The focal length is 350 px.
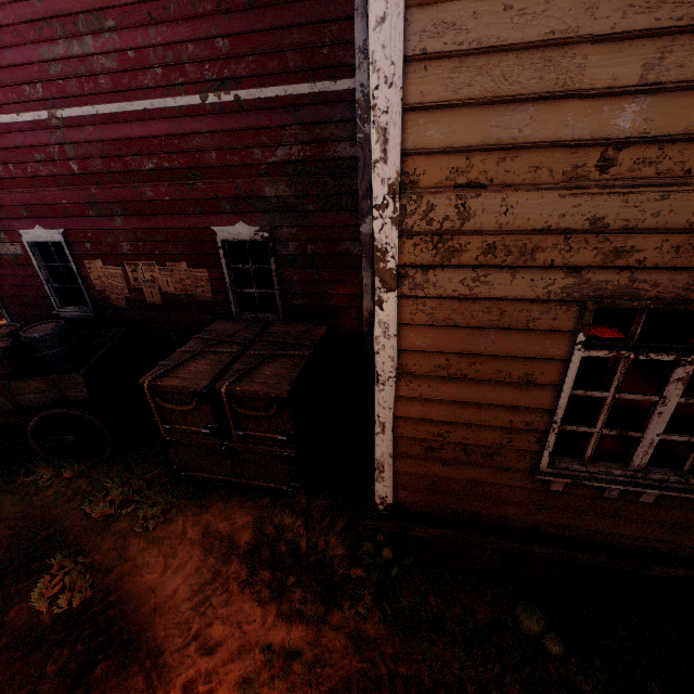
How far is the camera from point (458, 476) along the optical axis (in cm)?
309

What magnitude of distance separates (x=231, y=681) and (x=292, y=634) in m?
0.62

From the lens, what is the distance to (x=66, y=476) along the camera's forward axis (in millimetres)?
5465

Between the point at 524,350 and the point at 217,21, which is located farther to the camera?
the point at 217,21

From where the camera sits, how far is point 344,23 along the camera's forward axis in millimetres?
4039

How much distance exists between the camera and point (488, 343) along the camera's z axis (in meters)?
2.45

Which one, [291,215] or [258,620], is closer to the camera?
[258,620]

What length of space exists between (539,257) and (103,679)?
520 cm

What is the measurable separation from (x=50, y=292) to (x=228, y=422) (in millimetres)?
5306

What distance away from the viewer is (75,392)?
5191mm

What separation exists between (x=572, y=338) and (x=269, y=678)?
3910 mm

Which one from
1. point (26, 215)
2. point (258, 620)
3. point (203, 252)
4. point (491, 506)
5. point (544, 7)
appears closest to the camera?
point (544, 7)

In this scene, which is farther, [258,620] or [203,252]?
[203,252]

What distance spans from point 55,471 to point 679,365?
787 centimetres

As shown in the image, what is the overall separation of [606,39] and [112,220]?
678 centimetres

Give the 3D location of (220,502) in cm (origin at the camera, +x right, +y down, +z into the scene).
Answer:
(-179, 221, 492)

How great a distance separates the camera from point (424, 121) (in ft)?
6.30

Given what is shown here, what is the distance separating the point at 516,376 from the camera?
2.52 m

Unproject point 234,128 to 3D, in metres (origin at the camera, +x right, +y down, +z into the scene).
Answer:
(-1.56, -3.03, 4.81)

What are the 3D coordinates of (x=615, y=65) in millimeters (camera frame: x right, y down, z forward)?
(1279, -1342, 1654)

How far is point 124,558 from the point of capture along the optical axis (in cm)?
427

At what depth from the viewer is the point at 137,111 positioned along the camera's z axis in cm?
498

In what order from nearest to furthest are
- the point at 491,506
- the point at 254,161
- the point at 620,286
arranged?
1. the point at 620,286
2. the point at 491,506
3. the point at 254,161
